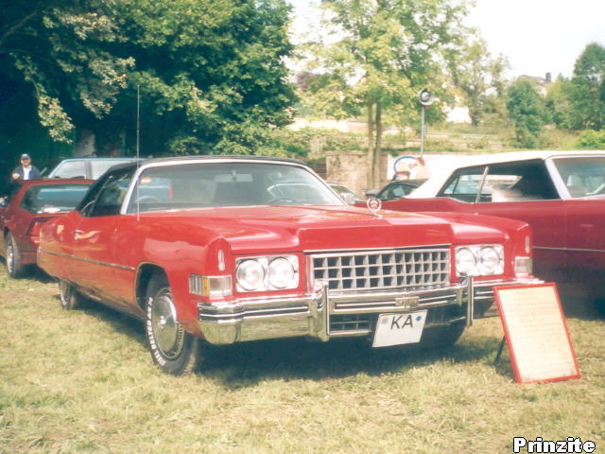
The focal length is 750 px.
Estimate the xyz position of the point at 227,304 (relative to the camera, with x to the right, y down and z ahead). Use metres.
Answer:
(-0.41, 0.42, 4.12)

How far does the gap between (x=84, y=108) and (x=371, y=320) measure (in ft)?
63.1

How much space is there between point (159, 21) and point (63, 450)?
19218 mm

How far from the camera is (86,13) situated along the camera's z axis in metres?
17.8

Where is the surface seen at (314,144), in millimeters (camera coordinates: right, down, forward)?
(479, -3356, 30406)

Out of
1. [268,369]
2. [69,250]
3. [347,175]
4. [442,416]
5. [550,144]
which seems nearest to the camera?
[442,416]

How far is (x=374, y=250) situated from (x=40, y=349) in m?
2.84

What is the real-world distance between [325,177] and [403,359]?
24.5 metres

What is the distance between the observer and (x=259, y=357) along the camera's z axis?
208 inches

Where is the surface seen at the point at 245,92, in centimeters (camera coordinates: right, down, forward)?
(-180, -424, 2358)

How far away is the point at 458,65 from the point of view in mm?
22359

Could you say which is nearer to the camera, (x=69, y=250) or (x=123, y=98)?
(x=69, y=250)

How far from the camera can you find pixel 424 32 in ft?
71.3

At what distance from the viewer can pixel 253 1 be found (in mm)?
23562

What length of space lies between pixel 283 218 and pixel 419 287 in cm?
95

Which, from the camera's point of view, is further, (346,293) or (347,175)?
(347,175)

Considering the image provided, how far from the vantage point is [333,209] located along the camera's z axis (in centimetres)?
533

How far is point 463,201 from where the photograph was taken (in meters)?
7.91

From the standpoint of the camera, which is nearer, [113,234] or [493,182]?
[113,234]

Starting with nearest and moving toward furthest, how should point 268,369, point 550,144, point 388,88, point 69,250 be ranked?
point 268,369 < point 69,250 < point 388,88 < point 550,144

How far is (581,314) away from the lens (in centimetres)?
704

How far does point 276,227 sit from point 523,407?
1.71 m

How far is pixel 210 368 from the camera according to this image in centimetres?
497
